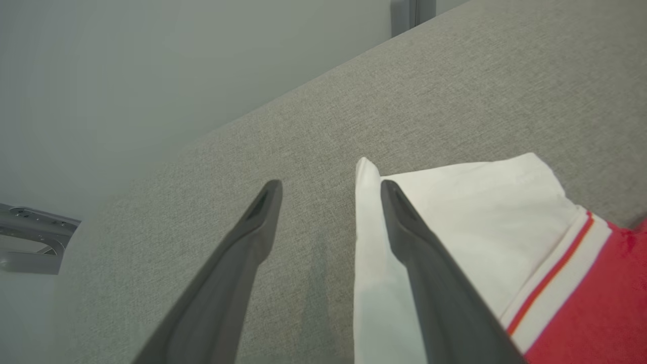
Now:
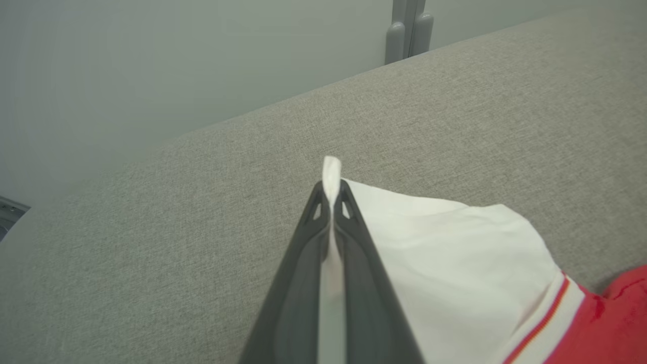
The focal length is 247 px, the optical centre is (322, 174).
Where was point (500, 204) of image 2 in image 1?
[525, 154]
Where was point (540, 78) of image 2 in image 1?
[555, 27]
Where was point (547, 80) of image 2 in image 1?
[562, 29]
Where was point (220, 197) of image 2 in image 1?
[258, 183]
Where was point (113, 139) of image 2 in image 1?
[142, 147]
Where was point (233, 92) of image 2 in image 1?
[246, 86]
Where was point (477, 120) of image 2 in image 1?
[495, 78]
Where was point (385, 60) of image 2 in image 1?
[392, 31]
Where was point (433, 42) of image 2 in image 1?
[439, 7]
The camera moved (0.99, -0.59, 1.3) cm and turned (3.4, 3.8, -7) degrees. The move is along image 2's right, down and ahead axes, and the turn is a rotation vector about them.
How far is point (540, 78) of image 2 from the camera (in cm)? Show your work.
Same point in image 1: (555, 27)
Lens distortion: too large to triangulate
Depth ≈ 21.2 cm
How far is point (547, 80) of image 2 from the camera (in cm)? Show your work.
Same point in image 1: (562, 29)
Lens distortion: too large to triangulate
Depth ≈ 21.0 cm
